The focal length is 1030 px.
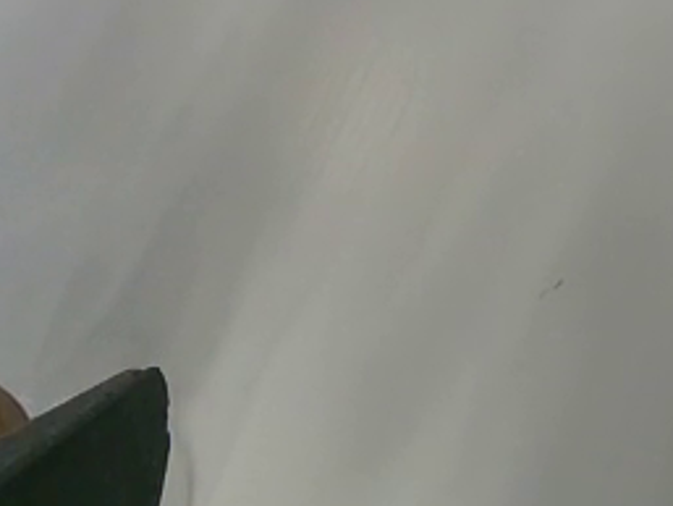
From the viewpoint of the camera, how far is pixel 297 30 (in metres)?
0.421

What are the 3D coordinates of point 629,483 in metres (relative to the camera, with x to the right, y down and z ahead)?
(0.095, 0.075, 0.321)

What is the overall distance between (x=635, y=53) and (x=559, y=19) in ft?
0.108

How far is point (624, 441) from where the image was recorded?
0.325 m

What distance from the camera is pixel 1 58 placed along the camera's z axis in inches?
18.79

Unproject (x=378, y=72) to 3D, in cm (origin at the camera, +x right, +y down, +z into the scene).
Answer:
(1.7, -7.0, 40.1)

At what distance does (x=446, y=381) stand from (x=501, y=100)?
106mm

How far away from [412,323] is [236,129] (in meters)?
0.112

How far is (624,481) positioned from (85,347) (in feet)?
0.708

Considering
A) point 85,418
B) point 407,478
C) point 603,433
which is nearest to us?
point 85,418

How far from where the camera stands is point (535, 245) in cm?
35.6

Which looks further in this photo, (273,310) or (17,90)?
(17,90)

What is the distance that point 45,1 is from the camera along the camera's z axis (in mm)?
477

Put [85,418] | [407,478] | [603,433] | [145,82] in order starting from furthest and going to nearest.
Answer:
[145,82], [407,478], [603,433], [85,418]

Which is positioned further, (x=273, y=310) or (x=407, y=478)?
(x=273, y=310)

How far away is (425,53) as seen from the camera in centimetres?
39.5

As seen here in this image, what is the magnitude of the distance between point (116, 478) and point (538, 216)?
25.1 cm

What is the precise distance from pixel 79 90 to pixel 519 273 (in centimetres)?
21.3

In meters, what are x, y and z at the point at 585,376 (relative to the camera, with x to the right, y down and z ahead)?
(0.084, 0.041, 0.336)

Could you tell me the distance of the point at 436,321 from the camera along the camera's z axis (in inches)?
14.28

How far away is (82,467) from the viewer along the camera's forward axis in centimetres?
12.1

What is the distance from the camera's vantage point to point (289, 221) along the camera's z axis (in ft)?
1.303

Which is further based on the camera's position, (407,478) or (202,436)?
(202,436)
